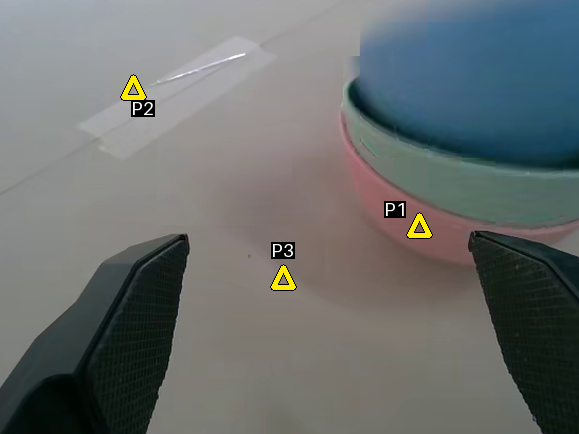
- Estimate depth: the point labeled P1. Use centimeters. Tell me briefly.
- Somewhere near 19.0 cm.
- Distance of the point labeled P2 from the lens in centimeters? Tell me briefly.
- 34.1 cm, roughly.
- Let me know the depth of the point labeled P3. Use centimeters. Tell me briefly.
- About 21.6 cm from the camera.
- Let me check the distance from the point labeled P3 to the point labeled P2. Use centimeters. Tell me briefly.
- About 22.4 cm.
